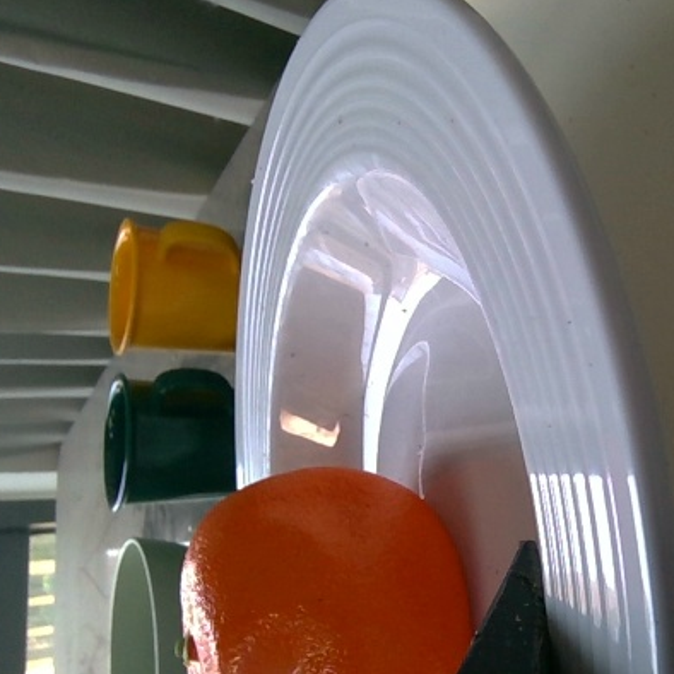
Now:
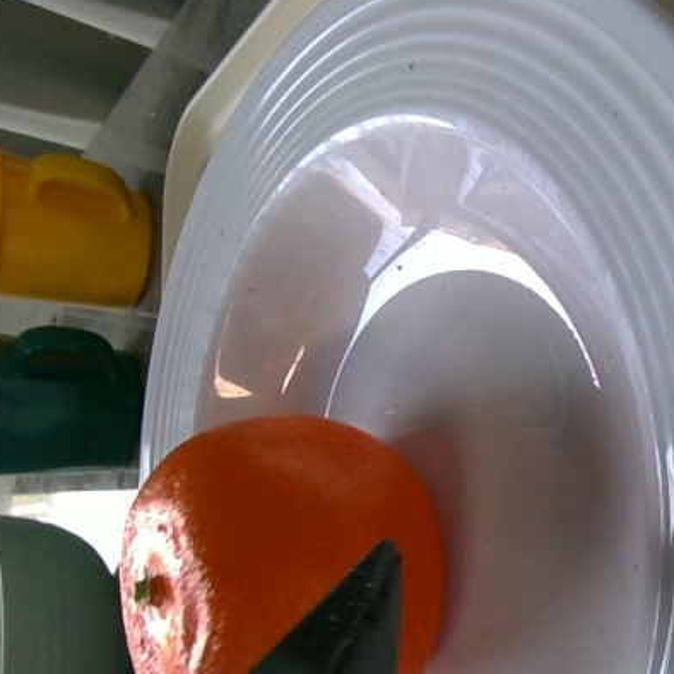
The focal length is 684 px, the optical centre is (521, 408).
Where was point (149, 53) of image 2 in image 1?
[247, 130]
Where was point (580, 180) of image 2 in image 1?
moved
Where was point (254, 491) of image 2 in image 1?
moved
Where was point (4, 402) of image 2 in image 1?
[145, 438]
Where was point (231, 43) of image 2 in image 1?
hidden
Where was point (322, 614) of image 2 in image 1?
on the gripper
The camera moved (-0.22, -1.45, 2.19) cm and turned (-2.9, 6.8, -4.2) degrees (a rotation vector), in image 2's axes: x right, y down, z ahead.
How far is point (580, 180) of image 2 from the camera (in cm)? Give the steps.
Match in image 1: it moved, so can't triangulate
Estimated depth ≈ 10.6 cm
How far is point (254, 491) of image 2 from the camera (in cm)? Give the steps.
Match in image 1: it moved, so can't triangulate
Estimated depth ≈ 12.9 cm
